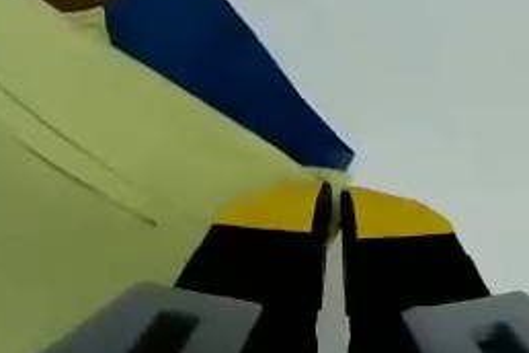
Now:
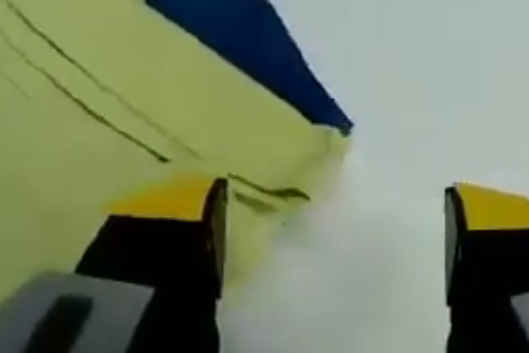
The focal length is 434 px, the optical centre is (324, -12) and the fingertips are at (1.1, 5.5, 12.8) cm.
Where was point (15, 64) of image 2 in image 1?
out of view
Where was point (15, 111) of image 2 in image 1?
out of view
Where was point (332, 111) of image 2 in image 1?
[327, 141]
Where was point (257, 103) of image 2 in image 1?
[236, 146]
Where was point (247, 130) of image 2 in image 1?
[228, 178]
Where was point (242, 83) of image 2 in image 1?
[217, 123]
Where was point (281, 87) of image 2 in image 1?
[262, 124]
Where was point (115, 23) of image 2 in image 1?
[76, 67]
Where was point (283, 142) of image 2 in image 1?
[271, 188]
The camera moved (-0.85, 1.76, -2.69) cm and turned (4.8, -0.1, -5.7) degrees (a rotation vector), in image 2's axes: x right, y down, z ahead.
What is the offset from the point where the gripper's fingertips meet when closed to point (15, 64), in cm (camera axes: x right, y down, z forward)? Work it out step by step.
Same point in image 1: out of view, so can't triangulate
Estimated depth ≈ 15.3 cm
Right of the camera ≈ -13.6 cm
Down from the camera ≈ 3.4 cm
Offset = (right, down, depth) - fingertips = (-13.6, 3.4, 15.3) - (1.1, 5.5, 12.8) = (-14.7, -2.1, 2.5) cm
Would the fingertips close on that exact spot? no
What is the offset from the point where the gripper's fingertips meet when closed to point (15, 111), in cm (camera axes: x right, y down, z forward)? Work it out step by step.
Same point in image 1: out of view, so can't triangulate
Estimated depth ≈ 14.0 cm
Right of the camera ≈ -12.8 cm
Down from the camera ≈ 5.1 cm
Offset = (right, down, depth) - fingertips = (-12.8, 5.1, 14.0) - (1.1, 5.5, 12.8) = (-13.9, -0.4, 1.2) cm
Would the fingertips close on that exact spot? no
